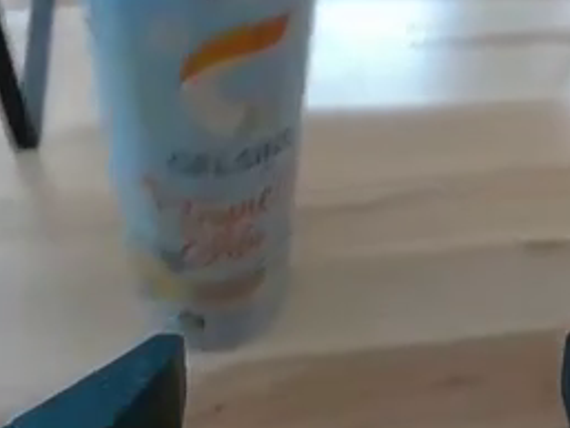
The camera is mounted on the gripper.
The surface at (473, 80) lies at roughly 38.0 centimetres from the camera.
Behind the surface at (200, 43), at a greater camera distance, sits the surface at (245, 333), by 10.3 centimetres.
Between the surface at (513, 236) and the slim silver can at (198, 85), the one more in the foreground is the slim silver can at (198, 85).
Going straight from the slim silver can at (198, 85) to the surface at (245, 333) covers 12.0 centimetres.
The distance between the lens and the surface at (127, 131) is 19.1 centimetres.
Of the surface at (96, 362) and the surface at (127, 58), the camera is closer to the surface at (127, 58).
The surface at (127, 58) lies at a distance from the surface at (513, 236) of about 20.2 centimetres.
